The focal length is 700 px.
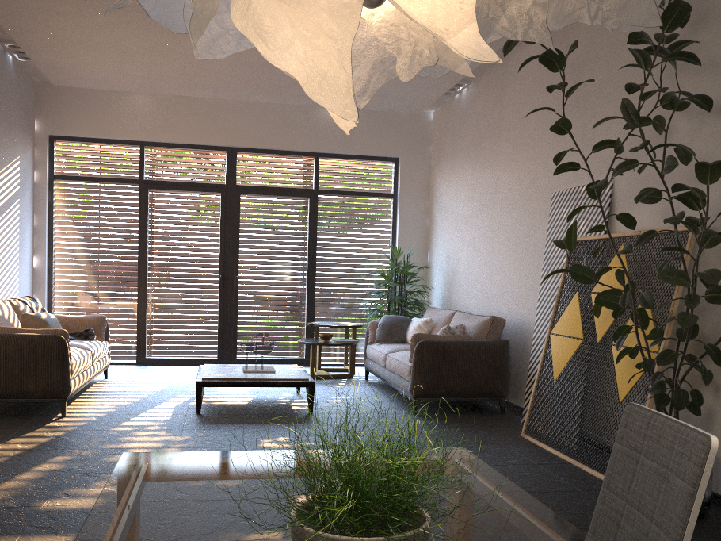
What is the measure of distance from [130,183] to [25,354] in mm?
3958

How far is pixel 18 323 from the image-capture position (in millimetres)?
6470

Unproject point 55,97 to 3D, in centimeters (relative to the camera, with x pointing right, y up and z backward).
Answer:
(-381, 216, -888)

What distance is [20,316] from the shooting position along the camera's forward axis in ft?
21.8

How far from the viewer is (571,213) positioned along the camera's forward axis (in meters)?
4.25

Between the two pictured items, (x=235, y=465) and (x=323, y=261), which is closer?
(x=235, y=465)

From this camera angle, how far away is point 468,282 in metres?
8.15

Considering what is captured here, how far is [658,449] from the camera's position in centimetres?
162

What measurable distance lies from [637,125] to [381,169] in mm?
6291

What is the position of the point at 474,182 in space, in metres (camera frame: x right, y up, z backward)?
(1.30, 1.00, -8.12)

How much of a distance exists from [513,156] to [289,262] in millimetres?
3717

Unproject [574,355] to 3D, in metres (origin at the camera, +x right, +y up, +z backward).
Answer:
(1.57, -0.63, -5.14)

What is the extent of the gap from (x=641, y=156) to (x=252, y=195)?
5.73 metres

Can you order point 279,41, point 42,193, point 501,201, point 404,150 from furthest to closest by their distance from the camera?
point 404,150 > point 42,193 > point 501,201 > point 279,41

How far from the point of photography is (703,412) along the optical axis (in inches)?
162

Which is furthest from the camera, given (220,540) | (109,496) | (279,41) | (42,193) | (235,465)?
(42,193)

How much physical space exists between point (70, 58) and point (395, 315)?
4.62 meters

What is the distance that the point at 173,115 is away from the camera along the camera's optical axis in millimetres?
9153

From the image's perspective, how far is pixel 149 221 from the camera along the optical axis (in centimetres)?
925

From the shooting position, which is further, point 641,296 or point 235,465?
point 641,296

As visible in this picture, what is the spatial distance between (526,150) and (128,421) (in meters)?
4.34

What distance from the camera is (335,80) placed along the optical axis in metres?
1.03
